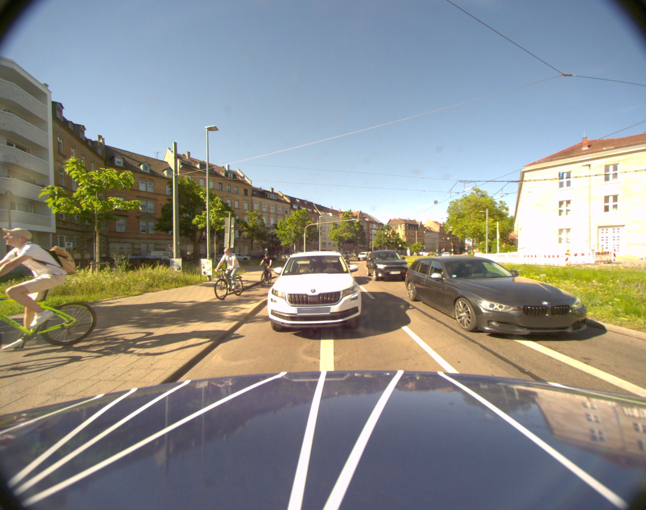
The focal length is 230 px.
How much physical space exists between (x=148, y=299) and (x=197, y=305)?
6.72 ft

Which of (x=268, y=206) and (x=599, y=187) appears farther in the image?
(x=268, y=206)

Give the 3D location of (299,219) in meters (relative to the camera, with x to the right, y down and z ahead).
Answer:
(-4.93, -7.39, 44.55)

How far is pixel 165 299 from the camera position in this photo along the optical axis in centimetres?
806

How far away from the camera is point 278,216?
206 feet

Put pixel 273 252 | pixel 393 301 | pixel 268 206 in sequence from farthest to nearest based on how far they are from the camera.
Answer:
pixel 273 252, pixel 268 206, pixel 393 301

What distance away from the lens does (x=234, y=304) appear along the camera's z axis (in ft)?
24.7

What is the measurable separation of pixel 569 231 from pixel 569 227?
0.76m

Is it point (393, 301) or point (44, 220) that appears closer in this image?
point (393, 301)

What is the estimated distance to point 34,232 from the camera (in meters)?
22.8

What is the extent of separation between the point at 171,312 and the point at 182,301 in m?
1.70

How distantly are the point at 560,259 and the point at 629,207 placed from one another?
56.2 feet

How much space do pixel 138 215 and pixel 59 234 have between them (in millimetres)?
14765

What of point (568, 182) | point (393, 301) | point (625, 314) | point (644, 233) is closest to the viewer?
point (625, 314)

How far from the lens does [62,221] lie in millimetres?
24991

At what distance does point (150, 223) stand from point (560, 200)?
202 ft

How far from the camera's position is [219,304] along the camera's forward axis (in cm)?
764

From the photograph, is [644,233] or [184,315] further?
[644,233]

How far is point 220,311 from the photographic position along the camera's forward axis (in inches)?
261

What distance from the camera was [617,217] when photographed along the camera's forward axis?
2573 centimetres

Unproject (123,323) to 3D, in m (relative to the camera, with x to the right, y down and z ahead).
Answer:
(-4.72, 1.55, 5.32)

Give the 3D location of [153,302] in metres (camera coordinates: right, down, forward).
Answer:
(-5.73, 1.50, 7.63)

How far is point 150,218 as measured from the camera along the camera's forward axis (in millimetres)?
39809
